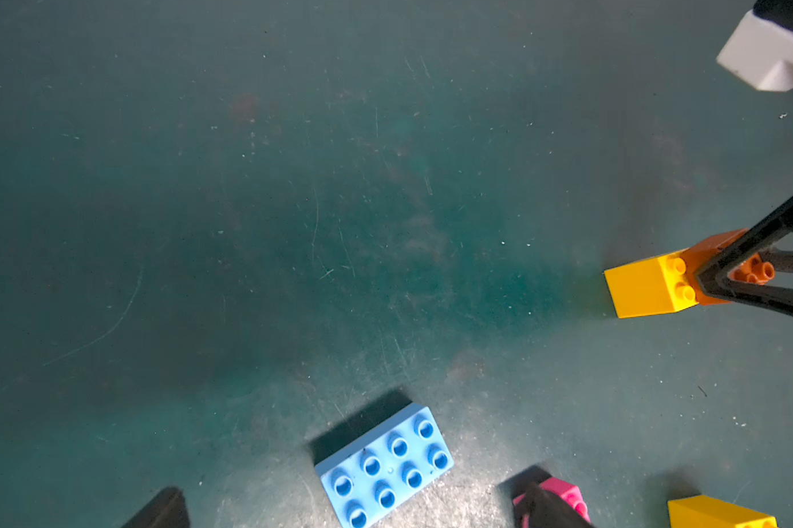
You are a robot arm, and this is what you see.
Operator: What's the depth of the long blue plastic brick located at column 397, row 458 in this frame? (in inches) No need to be exact.
Robot: 7
